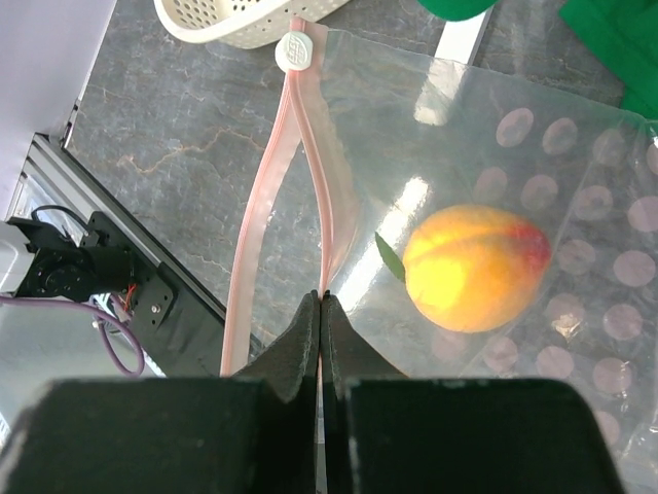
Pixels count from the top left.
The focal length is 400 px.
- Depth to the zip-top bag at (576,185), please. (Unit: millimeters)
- 301mm.
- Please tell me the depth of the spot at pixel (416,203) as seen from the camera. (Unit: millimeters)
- 340mm.
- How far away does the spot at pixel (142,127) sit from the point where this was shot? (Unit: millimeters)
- 539mm.
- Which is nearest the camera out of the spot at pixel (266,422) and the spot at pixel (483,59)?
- The spot at pixel (266,422).
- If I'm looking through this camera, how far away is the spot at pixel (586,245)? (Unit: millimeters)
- 300mm.
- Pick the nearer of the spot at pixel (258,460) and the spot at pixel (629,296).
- The spot at pixel (258,460).
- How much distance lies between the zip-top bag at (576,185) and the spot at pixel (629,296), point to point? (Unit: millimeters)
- 89mm.
